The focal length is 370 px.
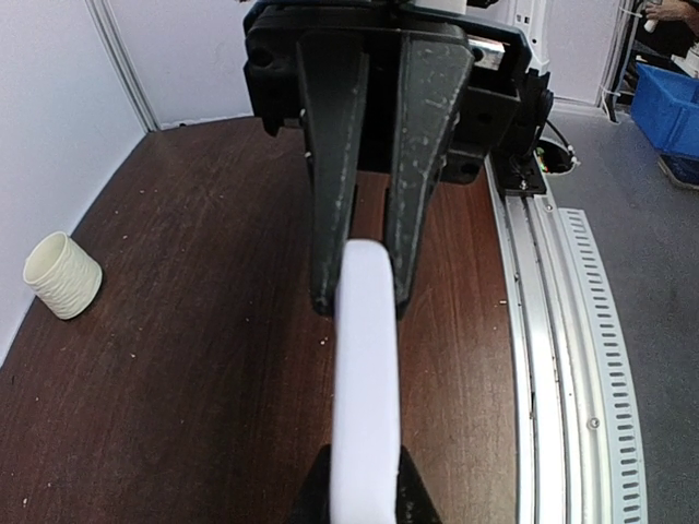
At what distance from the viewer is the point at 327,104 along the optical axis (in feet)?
0.299

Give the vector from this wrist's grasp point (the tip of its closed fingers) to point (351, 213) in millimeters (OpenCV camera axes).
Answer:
(-3, -68, -3)

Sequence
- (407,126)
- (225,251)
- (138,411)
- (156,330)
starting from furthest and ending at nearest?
(225,251) > (156,330) > (138,411) > (407,126)

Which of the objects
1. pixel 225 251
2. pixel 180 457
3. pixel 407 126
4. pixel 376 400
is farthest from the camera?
pixel 225 251

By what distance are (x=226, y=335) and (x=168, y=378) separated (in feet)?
0.267

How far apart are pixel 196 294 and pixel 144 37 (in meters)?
0.616

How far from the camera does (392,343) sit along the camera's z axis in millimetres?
70

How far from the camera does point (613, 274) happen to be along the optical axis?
0.360 metres

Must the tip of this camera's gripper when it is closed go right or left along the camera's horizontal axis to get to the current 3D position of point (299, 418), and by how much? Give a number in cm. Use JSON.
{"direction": "left", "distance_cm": 5.5}

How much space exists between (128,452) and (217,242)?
28.2 cm

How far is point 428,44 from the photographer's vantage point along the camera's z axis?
0.094m

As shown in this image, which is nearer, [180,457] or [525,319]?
[180,457]

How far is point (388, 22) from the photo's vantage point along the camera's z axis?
99mm

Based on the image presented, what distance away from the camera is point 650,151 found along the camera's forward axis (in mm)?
494

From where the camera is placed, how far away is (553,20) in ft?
1.590

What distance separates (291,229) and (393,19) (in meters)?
0.372

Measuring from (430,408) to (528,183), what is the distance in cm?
32.2

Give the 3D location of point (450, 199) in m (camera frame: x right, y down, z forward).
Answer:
(0.118, -0.096, 0.461)

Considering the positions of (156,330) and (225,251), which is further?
(225,251)

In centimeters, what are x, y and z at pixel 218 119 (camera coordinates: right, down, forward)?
(-31.5, -34.7, 73.8)

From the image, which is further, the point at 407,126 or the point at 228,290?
the point at 228,290

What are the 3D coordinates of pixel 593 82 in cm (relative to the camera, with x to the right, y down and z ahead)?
(46.2, -37.6, 55.6)

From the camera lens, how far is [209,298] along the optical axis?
40.7cm

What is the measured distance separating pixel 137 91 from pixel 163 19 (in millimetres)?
192

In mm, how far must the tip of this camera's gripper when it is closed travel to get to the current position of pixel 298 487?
230

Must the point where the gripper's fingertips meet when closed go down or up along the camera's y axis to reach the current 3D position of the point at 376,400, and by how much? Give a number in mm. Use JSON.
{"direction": "up", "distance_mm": 30}

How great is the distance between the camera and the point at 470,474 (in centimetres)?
26.6
